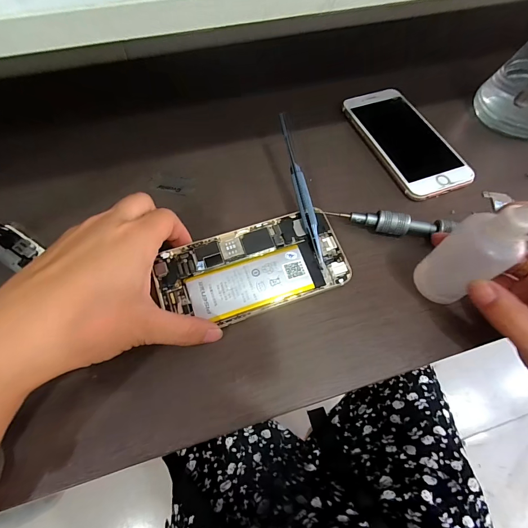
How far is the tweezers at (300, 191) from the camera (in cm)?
24.6
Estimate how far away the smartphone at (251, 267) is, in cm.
23.2
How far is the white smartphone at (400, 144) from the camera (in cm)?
30.1
